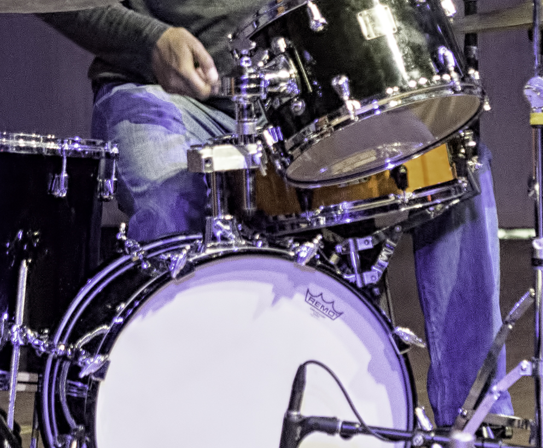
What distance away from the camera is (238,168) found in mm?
5109

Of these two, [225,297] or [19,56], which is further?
[19,56]

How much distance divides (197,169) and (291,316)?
29cm

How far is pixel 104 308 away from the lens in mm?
5069

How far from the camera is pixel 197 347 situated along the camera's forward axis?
4993 mm

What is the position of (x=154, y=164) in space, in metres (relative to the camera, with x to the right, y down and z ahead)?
(-0.22, -0.11, 5.77)

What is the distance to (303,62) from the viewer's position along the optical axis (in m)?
5.03

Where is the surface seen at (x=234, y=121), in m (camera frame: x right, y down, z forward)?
(-0.07, -0.20, 5.94)

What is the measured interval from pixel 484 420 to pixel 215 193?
0.70 m

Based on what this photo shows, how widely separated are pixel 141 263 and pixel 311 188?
0.31m

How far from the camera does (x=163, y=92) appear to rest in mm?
6009

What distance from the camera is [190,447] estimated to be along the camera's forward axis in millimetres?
4976

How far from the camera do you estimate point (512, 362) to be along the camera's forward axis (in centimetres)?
850

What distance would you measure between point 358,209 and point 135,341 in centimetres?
50

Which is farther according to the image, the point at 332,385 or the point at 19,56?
the point at 19,56

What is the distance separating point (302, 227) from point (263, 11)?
38 centimetres

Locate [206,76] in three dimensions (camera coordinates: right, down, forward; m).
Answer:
(-0.11, -0.25, 5.36)

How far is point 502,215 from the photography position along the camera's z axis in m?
13.3

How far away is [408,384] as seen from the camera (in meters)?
5.17

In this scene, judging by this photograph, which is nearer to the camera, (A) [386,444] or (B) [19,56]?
(A) [386,444]

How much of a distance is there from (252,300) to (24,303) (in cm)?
54
